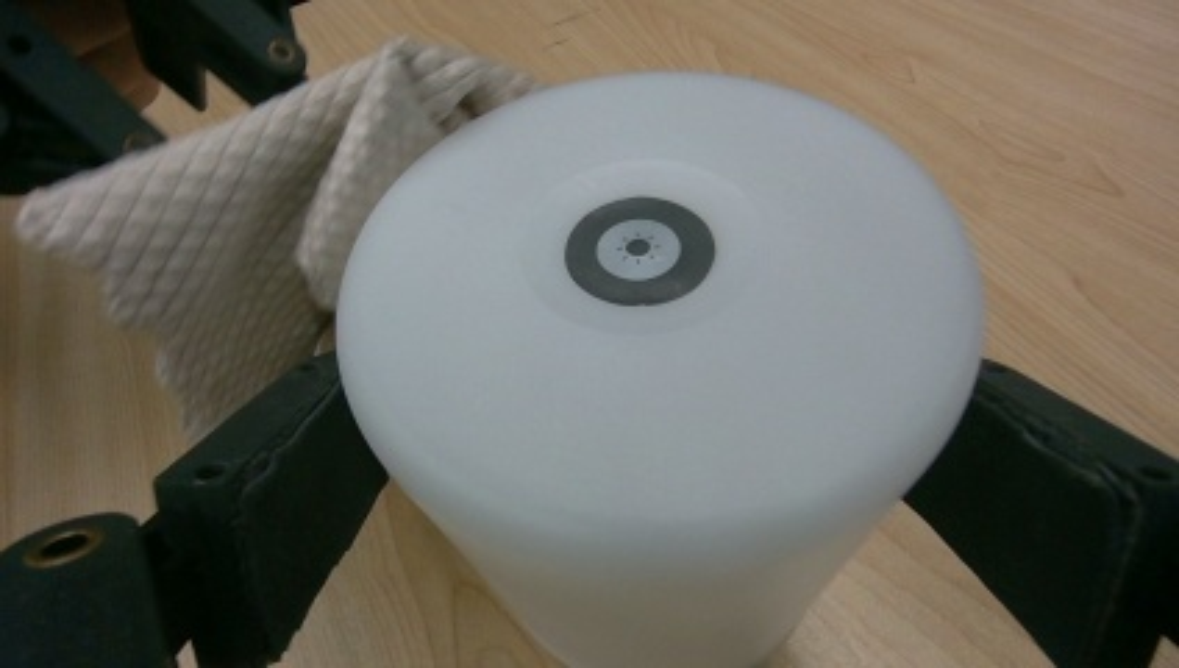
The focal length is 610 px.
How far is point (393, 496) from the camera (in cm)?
19.1
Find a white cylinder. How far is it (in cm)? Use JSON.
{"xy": [660, 321], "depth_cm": 6.3}
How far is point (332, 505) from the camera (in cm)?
7.5
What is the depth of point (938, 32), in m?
0.31
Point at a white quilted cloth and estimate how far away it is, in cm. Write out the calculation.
Position in the image: (215, 224)
Edge pixels: (115, 316), (463, 56)
Apparent span = √((463 - 115)² + (316 - 56)²) = 434 px
Physical span ≈ 7.6 cm
Distance = focal length · physical span / apparent span = 610 · 7.6 / 434 = 10.7 cm
